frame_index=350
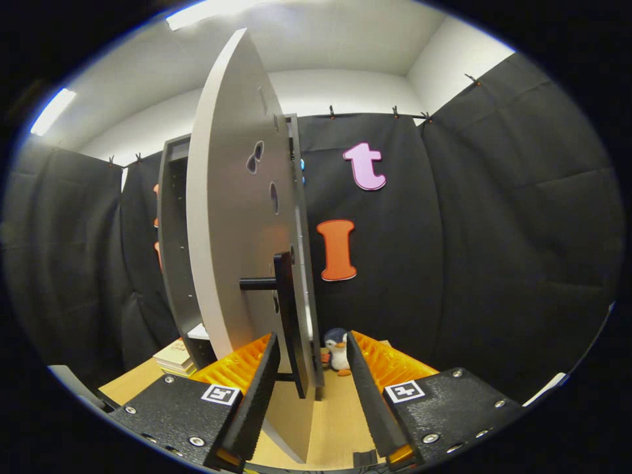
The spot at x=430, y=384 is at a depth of 6 centimeters.
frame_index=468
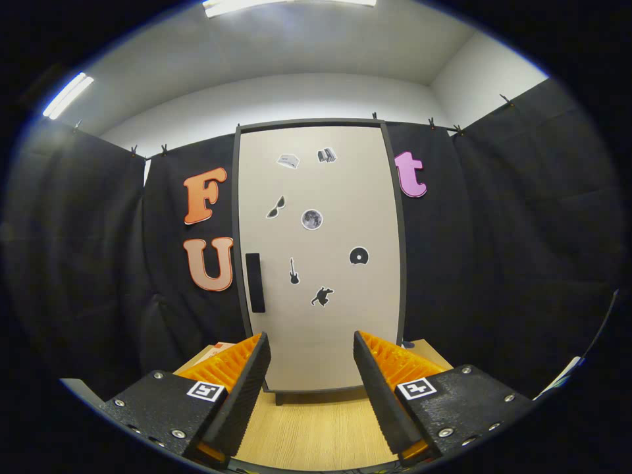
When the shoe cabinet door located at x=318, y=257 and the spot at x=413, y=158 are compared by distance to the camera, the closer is the shoe cabinet door located at x=318, y=257.
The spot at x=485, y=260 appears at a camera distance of 76 centimeters.
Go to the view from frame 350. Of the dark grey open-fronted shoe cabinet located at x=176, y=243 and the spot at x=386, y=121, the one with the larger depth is the spot at x=386, y=121.
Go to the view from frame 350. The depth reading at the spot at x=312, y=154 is 84 centimeters.
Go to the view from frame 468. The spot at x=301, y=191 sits 37 centimeters from the camera.
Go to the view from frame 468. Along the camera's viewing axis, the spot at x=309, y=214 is 37 centimeters out.
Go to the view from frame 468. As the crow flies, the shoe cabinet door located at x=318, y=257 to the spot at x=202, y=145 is 100 centimeters.
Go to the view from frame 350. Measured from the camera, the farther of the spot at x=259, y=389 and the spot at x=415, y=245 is the spot at x=415, y=245.
